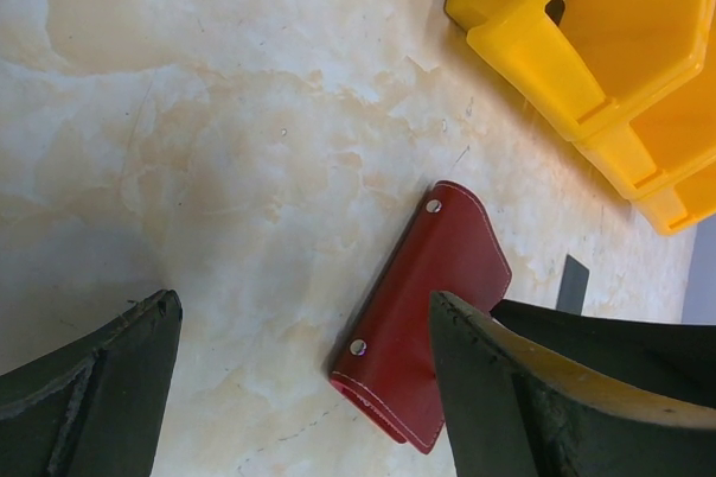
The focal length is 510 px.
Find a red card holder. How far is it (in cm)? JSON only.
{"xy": [449, 259], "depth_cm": 23.2}
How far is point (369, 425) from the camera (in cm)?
22.9
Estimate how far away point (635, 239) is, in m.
0.486
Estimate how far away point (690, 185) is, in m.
0.425
